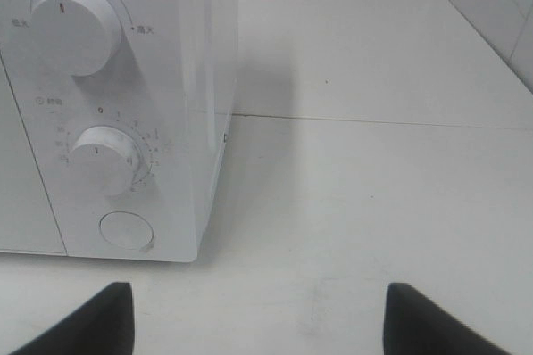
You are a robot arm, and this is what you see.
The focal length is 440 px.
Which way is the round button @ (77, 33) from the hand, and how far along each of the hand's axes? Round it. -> 8 cm to the left, 7 cm up and 12 cm forward.
